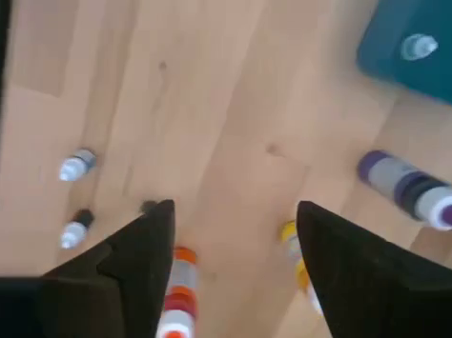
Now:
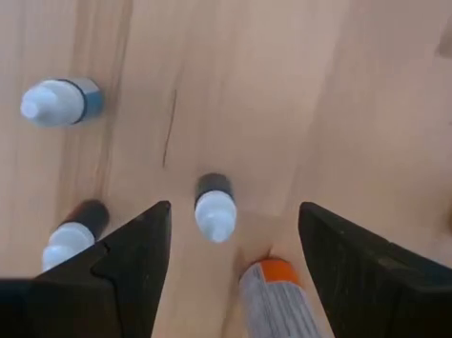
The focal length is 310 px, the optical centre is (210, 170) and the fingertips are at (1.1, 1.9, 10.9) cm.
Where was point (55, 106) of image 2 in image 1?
[73, 174]
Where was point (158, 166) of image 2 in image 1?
[121, 194]
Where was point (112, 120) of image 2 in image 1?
[99, 170]
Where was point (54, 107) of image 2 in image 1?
[73, 174]
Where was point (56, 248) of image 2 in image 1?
[67, 235]
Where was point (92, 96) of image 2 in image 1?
[91, 160]
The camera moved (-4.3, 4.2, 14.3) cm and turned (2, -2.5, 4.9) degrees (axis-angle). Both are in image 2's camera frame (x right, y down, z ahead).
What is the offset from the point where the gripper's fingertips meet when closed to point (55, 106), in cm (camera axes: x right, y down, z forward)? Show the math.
Same point in image 1: (73, 174)
Lens distortion: small
Without the rotation = (73, 174) rotated by (-2, 2.5, -4.9) degrees = (90, 196)
Disparity in y = 196 − 106 = 90 px
Pixels from centre = 196 − 170 = 26 px
Depth = (focal length × move down − pixels from centre × move ahead) ÷ disparity = (310 × 4.2 − 26 × 14.3) ÷ 90 = (1302 − 371.8) ÷ 90 = 930.2 ÷ 90 = 10.3 cm
Right of the camera = (x − centre x) × depth ÷ focal length = (55 − 210) × 10.3 ÷ 310 = -5.2 cm
Down from the camera = (y − centre y) × depth ÷ focal length = (106 − 170) × 10.3 ÷ 310 = -2.1 cm
From the fingertips = (right, down, depth) − fingertips = (-5.2, -2.1, 10.3) − (1.1, 1.9, 10.9) = (-6.3, -4.0, -0.6) cm
Between the fingers? no
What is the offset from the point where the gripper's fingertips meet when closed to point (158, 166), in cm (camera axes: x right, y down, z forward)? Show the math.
Same point in image 1: (121, 194)
Lens distortion: small
Without the rotation = (121, 194) rotated by (-2, 2.5, -4.9) degrees = (138, 211)
Disparity in y = 211 − 166 = 45 px
Pixels from centre = 211 − 170 = 41 px
Depth = (focal length × move down − pixels from centre × move ahead) ÷ disparity = (310 × 4.2 − 41 × 14.3) ÷ 45 = (1302 − 586.3) ÷ 45 = 715.7 ÷ 45 = 15.9 cm
Right of the camera = (x − centre x) × depth ÷ focal length = (158 − 210) × 15.9 ÷ 310 = -2.7 cm
Down from the camera = (y − centre y) × depth ÷ focal length = (166 − 170) × 15.9 ÷ 310 = -0.2 cm
From the fingertips = (right, down, depth) − fingertips = (-2.7, -0.2, 15.9) − (1.1, 1.9, 10.9) = (-3.8, -2.1, 5.0) cm
Between the fingers? no
